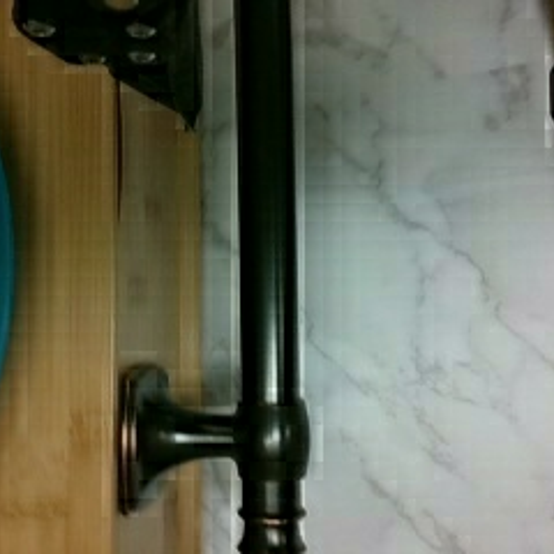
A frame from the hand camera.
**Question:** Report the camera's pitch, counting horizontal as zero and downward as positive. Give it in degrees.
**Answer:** 83

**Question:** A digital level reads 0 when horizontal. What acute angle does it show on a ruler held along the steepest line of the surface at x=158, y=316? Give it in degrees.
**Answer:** 89

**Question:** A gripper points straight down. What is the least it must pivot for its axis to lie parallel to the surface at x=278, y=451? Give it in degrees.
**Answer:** 74

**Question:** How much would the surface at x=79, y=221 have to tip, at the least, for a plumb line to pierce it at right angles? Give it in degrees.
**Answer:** 2

